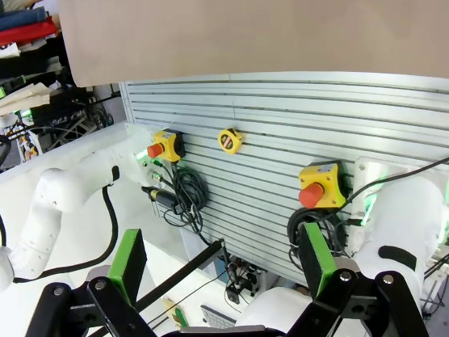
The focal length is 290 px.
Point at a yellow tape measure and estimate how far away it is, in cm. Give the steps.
Location: (230, 139)
Endpoints: (220, 132), (239, 148)
Apparent span = √((239 - 220)² + (148 - 132)²) = 25 px
Physical span ≈ 6.2 cm
Depth = focal length × physical span / apparent span = 290 × 6.2 / 25 = 71.9 cm
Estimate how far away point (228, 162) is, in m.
0.778
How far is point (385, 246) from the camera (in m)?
0.325
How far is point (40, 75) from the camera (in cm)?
155.7
